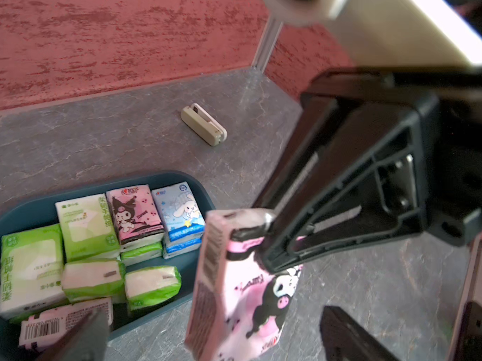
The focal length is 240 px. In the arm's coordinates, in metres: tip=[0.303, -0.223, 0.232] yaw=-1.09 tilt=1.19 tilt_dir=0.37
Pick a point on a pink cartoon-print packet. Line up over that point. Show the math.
Pink cartoon-print packet: at (242, 296)
Going straight down, the gripper lands at: (202, 332)
Offset right in the image ≈ 0.015 m
Offset up in the image ≈ 0.011 m
Image right, in the arm's axes = (cos(yaw), sin(yaw)) = (cos(-1.09), sin(-1.09)) = (0.462, -0.887)
Image up, in the arm's axes = (-sin(yaw), cos(yaw)) = (0.887, 0.462)
Move = offset right × image right + offset up × image up = 0.015 × (0.462, -0.887) + 0.011 × (0.887, 0.462) = (0.017, -0.008) m
New position = tip + move = (0.303, -0.223) + (0.017, -0.008) = (0.320, -0.231) m
Length of the move = √(0.017² + (-0.008)²) = 0.019 m
Lined up to begin with (within 0.02 m)? 0.019 < 0.02, so yes
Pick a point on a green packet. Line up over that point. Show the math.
Green packet: at (155, 283)
Going straight down, the gripper lands at: (202, 332)
Offset right in the image ≈ -0.023 m
Offset up in the image ≈ 0.063 m
Image right, in the arm's axes = (cos(yaw), sin(yaw)) = (cos(-1.09), sin(-1.09)) = (0.462, -0.887)
Image up, in the arm's axes = (-sin(yaw), cos(yaw)) = (0.887, 0.462)
Move = offset right × image right + offset up × image up = -0.023 × (0.462, -0.887) + 0.063 × (0.887, 0.462) = (0.045, 0.050) m
New position = tip + move = (0.303, -0.223) + (0.045, 0.050) = (0.348, -0.173) m
Length of the move = √(0.045² + 0.050²) = 0.067 m
Lined up to begin with (within 0.02 m)? 0.067 ≥ 0.02, so no
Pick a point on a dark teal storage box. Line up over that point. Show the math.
Dark teal storage box: at (35, 214)
Going straight down, the gripper lands at: (202, 332)
Offset right in the image ≈ -0.167 m
Offset up in the image ≈ 0.131 m
Image right, in the arm's axes = (cos(yaw), sin(yaw)) = (cos(-1.09), sin(-1.09)) = (0.462, -0.887)
Image up, in the arm's axes = (-sin(yaw), cos(yaw)) = (0.887, 0.462)
Move = offset right × image right + offset up × image up = -0.167 × (0.462, -0.887) + 0.131 × (0.887, 0.462) = (0.039, 0.209) m
New position = tip + move = (0.303, -0.223) + (0.039, 0.209) = (0.342, -0.014) m
Length of the move = √(0.039² + 0.209²) = 0.213 m
Lined up to begin with (within 0.02 m)? 0.213 ≥ 0.02, so no
